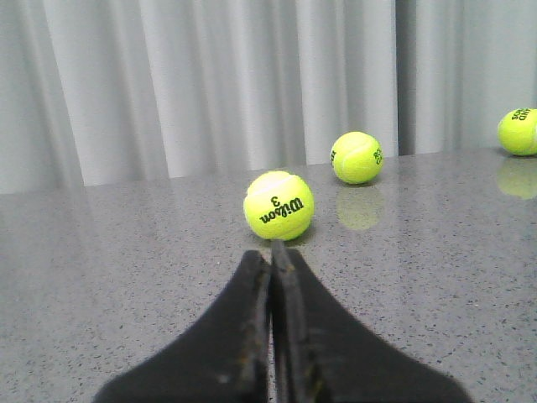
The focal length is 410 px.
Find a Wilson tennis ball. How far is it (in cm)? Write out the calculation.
Pixel: (278, 206)
Endpoints: (243, 205), (314, 205)
Size in the image = 314 - 243 = 71 px
Physical size ≈ 6.7 cm
Depth = focal length · physical size / size in the image = 410 · 6.7 / 71 = 38.7 cm
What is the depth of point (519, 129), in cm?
55.4
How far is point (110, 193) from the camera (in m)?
0.634
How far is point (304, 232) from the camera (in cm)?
41.6
